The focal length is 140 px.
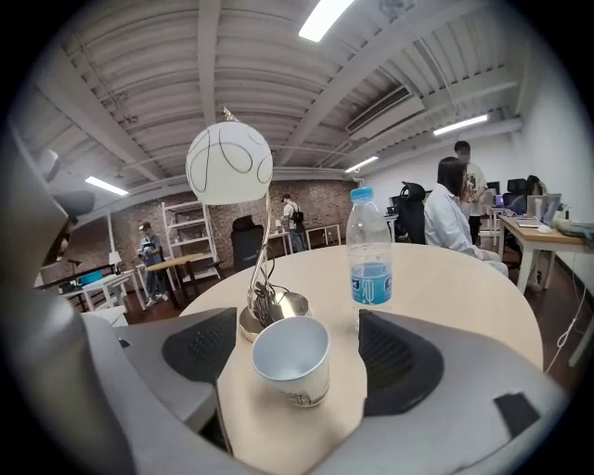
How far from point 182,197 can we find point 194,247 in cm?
143.5

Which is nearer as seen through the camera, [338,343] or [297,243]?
[338,343]

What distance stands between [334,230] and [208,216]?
168.58 inches

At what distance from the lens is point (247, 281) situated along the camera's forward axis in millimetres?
580

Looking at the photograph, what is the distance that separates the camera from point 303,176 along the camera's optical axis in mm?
4588

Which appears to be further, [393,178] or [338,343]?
[393,178]

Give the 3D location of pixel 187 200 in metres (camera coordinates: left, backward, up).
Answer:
(3.051, -3.172, 1.073)

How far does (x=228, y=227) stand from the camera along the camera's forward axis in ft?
12.151

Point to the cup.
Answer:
(291, 359)

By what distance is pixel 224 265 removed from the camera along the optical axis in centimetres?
367.1

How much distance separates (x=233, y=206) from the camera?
373.6cm

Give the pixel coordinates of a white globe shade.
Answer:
[230,163]

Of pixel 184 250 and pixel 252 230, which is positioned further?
pixel 184 250

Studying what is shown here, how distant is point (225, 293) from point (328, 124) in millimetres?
3612

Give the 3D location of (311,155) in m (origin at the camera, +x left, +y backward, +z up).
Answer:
(-0.378, -3.866, 2.577)

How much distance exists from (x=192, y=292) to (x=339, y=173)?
610.3 centimetres

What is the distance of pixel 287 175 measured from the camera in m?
4.339

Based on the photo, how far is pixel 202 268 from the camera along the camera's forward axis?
3.389 metres

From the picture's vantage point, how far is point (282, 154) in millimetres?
3437
